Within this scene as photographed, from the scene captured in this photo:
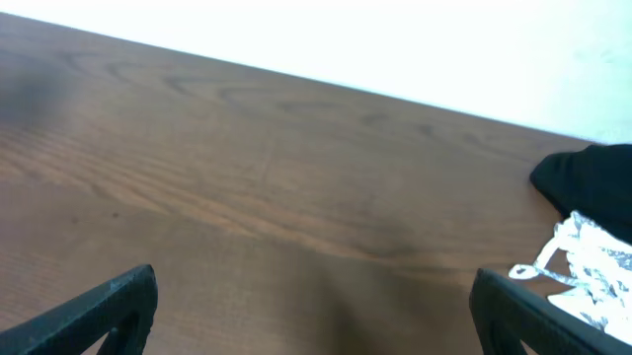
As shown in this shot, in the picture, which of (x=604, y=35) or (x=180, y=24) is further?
(x=180, y=24)

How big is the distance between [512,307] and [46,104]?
588mm

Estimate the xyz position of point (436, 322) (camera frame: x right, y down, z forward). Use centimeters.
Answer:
(11.7, 13.9, 30.1)

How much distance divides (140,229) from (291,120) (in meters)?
0.257

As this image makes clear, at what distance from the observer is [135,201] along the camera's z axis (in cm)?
35.8

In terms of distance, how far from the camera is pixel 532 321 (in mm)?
70

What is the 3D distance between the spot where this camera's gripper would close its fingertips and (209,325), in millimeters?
225

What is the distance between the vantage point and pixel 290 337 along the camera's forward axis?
279mm

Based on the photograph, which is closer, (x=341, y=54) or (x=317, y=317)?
(x=317, y=317)

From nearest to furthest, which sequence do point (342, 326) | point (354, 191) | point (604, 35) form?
point (342, 326), point (354, 191), point (604, 35)

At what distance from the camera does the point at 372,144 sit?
1.551ft

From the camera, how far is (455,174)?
44.8 cm

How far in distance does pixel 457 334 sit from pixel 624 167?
1.044ft

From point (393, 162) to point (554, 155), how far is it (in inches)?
9.52

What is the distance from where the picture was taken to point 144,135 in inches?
17.03

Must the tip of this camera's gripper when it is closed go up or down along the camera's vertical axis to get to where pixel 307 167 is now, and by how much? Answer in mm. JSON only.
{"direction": "up", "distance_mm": 47}

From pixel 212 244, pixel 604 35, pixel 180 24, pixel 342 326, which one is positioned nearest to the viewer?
pixel 342 326

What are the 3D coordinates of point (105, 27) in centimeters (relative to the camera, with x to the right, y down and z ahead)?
(-40.0, -28.7, 61.0)

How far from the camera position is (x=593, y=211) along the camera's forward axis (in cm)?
38.6

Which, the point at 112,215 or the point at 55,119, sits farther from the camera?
the point at 55,119

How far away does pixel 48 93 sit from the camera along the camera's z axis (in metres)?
0.473

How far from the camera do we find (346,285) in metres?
0.318

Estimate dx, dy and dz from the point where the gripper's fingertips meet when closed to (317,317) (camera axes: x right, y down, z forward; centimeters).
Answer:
(0.4, 9.5, 19.8)

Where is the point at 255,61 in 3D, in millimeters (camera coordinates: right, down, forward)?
(-106, -211, 588)

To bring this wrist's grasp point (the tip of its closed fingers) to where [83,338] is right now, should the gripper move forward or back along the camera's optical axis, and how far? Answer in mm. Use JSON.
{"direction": "back", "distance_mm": 28}

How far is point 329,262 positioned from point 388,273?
0.062 meters

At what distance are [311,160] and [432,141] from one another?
197 mm
